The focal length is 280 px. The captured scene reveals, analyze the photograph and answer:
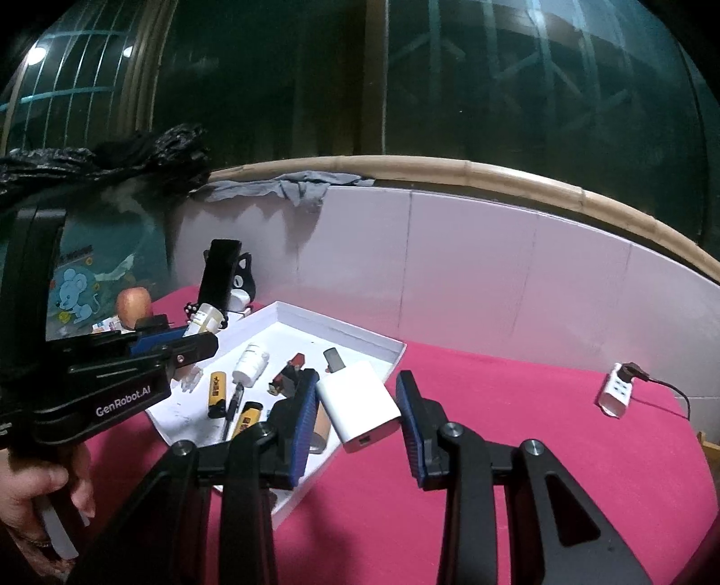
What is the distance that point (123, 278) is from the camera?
17.37 inches

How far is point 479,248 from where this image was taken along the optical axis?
1.254 ft

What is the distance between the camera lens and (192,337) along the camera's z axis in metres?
0.16

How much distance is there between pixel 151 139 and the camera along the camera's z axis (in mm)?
398

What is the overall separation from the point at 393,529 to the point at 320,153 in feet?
2.23

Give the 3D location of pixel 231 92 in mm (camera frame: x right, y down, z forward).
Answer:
(-360, -606, 562)

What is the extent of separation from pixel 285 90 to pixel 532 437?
2.779 ft

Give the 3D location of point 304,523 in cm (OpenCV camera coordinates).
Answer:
(-4.8, 20.0, 19.0)

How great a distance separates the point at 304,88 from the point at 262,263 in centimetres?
43.8

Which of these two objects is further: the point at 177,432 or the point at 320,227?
the point at 320,227

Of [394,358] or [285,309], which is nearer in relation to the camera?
[394,358]

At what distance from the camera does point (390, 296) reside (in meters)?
0.46

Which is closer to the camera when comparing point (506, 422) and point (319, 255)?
point (506, 422)

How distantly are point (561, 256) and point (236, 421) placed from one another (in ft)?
1.68

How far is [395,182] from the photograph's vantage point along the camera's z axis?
0.42 m

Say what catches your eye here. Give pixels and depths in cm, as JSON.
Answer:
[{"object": "bottle", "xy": [205, 317], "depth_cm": 18.0}, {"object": "white wall panel", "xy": [495, 270], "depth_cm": 38.5}, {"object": "white charger block", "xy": [358, 405], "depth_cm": 10.0}]

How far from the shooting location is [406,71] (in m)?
0.46

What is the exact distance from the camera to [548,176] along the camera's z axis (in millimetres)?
455
